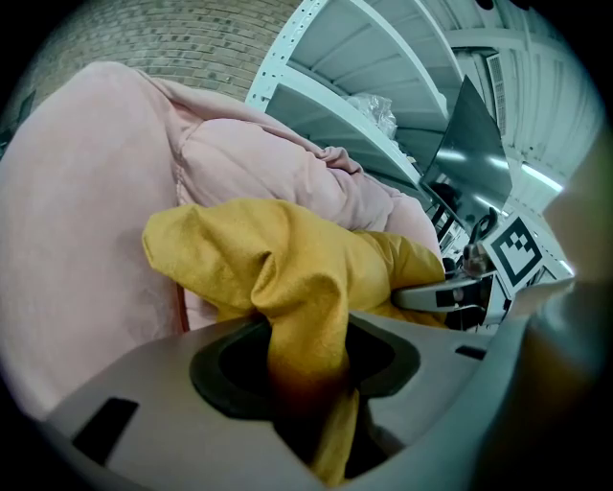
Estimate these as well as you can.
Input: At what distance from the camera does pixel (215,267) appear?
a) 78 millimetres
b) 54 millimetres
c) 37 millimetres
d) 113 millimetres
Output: a
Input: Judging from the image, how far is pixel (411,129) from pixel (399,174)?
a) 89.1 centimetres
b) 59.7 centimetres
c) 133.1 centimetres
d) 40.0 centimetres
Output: b
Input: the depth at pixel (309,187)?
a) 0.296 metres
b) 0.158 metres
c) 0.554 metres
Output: b
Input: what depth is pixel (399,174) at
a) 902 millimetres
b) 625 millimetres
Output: b
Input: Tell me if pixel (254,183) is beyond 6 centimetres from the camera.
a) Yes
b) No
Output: a
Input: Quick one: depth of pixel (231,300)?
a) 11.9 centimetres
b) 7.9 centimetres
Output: b
